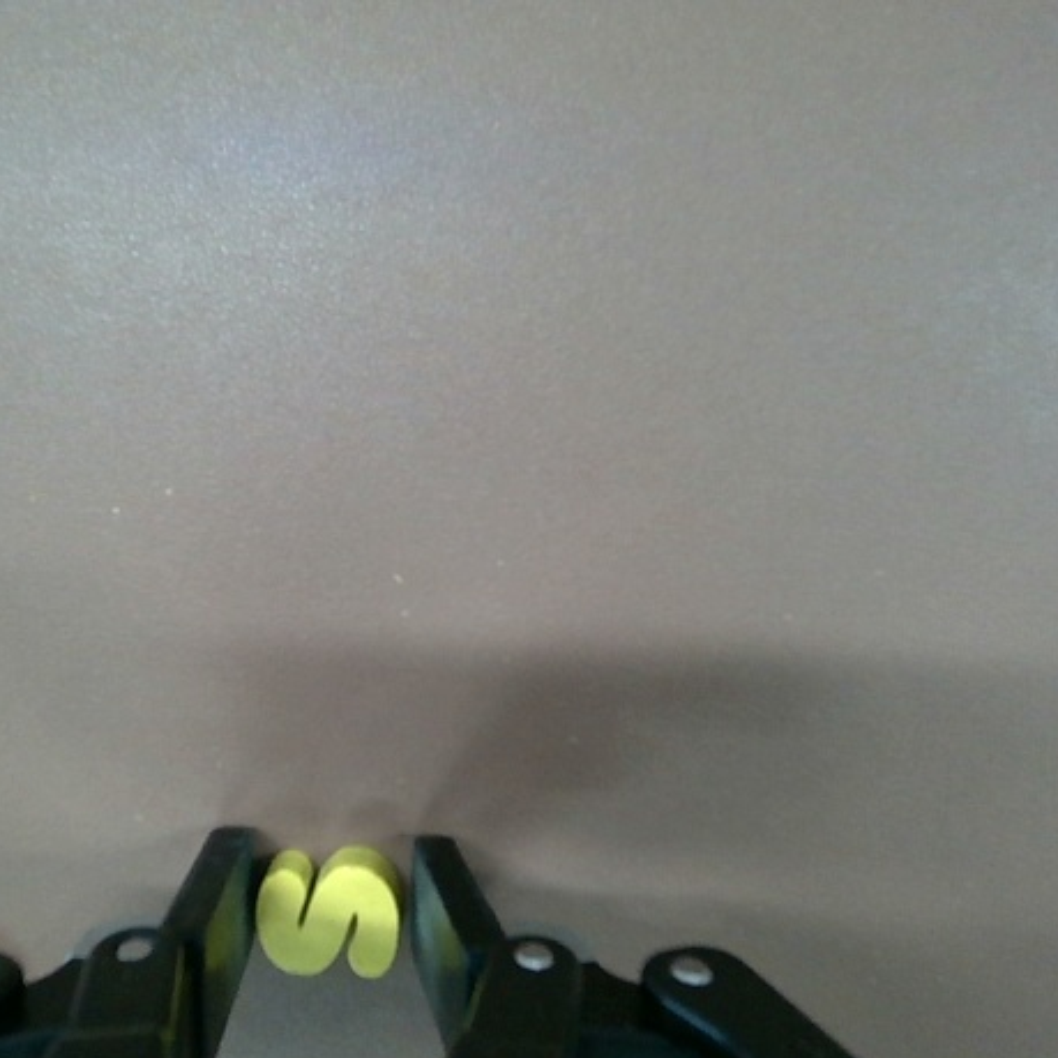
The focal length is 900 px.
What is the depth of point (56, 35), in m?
0.147
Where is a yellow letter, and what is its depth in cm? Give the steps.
Location: (353, 904)
Edge pixels: (257, 912), (399, 912)
Size in the image = 399 - 257 = 142 px
Physical size ≈ 2.4 cm
Depth = focal length · physical size / size in the image = 900 · 2.4 / 142 = 15.2 cm
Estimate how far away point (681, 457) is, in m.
0.147
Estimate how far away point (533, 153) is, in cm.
14.4
